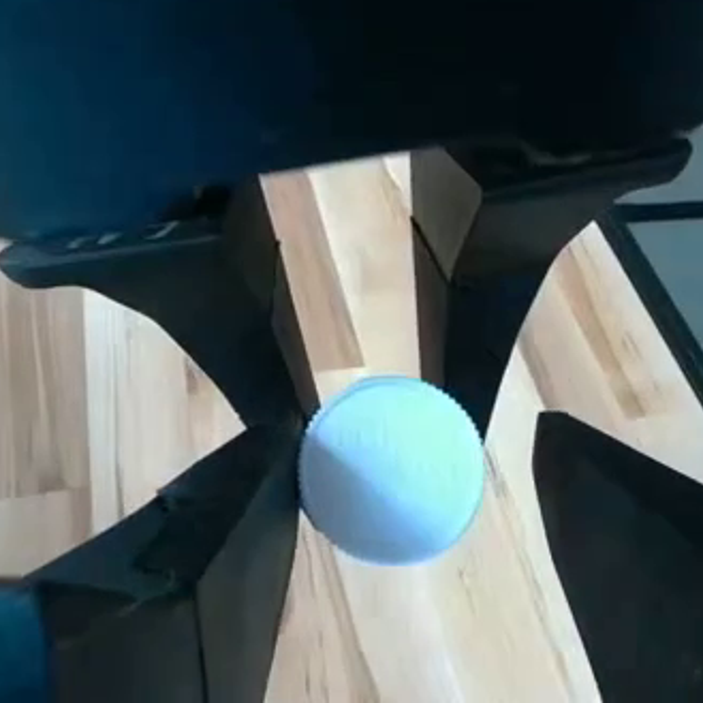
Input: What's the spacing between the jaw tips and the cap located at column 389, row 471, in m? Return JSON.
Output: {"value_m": 0.016}
